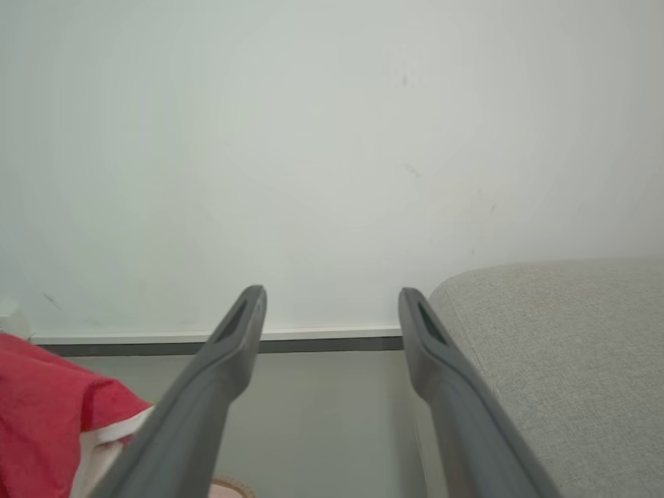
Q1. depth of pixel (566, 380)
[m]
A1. 0.266 m

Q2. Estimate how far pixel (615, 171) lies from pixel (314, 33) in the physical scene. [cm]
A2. 61.3 cm

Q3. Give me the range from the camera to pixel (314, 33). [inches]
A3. 23.2 in

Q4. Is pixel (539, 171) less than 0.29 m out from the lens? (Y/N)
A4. N

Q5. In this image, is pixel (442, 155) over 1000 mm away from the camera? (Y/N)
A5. N

